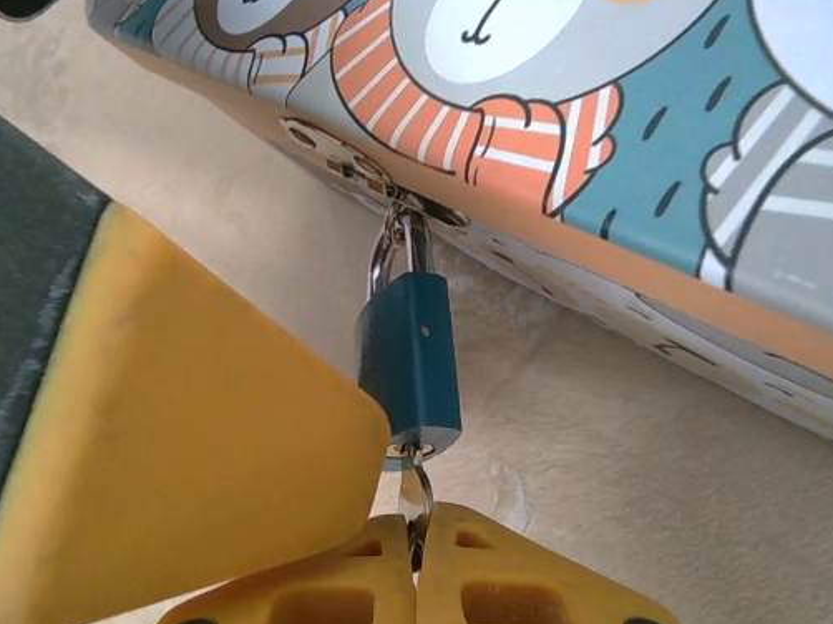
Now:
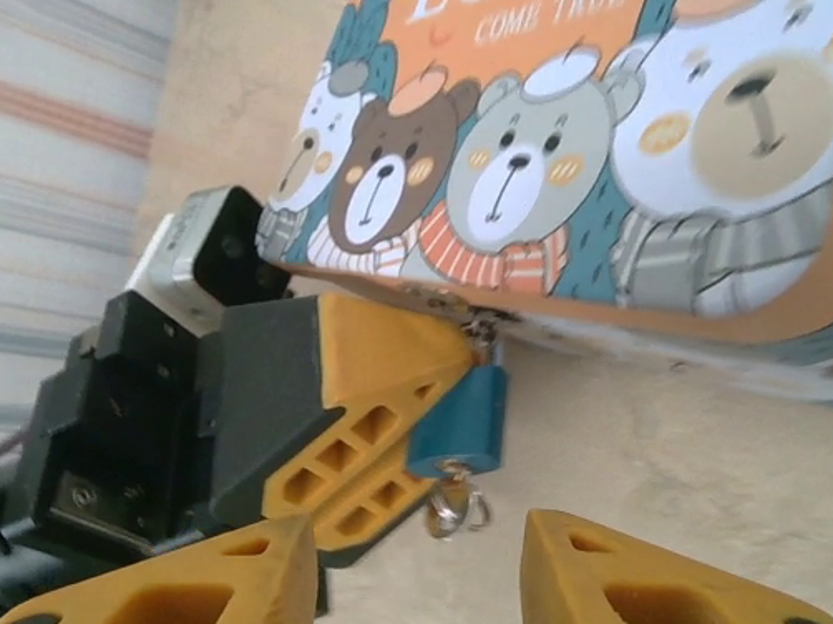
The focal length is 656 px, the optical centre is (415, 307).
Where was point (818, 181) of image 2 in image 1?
out of view
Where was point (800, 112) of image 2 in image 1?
out of view
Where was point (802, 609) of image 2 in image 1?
on the gripper
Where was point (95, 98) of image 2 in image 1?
out of view
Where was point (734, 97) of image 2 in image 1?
out of view
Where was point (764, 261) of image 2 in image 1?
out of view
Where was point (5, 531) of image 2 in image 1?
out of view
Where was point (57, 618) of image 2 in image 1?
on the gripper
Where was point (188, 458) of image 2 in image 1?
out of view
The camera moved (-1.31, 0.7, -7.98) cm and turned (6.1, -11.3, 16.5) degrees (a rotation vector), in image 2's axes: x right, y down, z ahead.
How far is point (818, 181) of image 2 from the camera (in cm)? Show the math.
In image 1: out of view, so can't triangulate
Estimated depth ≈ 9.5 cm
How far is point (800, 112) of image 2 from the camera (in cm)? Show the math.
In image 1: out of view, so can't triangulate
Estimated depth ≈ 10.0 cm
